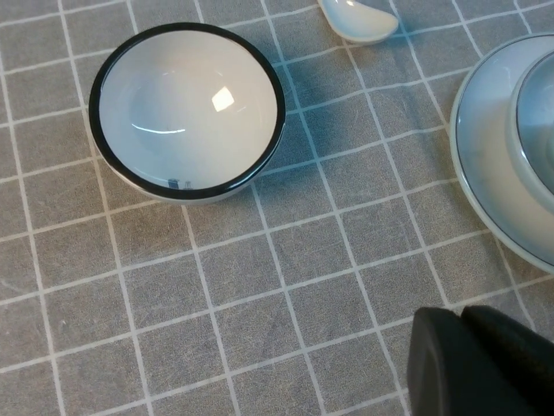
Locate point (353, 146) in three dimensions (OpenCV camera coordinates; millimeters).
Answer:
(53, -42, 363)

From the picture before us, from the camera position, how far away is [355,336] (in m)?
0.32

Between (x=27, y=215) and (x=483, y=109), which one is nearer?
(x=27, y=215)

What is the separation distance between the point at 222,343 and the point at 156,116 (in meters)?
0.15

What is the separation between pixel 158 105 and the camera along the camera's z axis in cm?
32.6

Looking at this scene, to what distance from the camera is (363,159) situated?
1.184 feet

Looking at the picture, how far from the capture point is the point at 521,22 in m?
0.41

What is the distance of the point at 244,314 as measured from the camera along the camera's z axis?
1.050 ft

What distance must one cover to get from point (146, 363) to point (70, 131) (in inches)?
6.28

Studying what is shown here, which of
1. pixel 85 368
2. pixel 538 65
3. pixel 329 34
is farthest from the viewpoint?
pixel 329 34

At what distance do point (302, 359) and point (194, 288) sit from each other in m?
0.08

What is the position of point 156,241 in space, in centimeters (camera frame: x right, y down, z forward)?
(-7.7, 2.1, 32.8)

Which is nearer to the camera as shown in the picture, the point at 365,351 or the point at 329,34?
the point at 365,351

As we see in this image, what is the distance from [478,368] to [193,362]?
0.24 metres

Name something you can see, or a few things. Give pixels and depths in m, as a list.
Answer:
- plate [482,173]: 0.353 m

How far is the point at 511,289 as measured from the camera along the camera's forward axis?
0.34 metres

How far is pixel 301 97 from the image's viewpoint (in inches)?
14.57

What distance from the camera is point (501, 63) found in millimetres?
379
